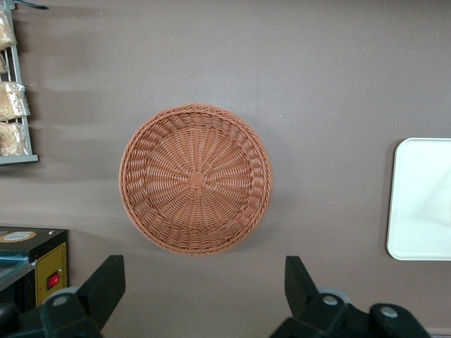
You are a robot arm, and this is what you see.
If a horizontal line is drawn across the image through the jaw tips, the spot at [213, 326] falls below it.
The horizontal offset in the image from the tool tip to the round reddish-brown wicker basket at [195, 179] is 5 cm to the left.
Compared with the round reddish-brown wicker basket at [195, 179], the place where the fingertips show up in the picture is lower.
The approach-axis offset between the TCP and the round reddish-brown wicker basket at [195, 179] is 40 cm.
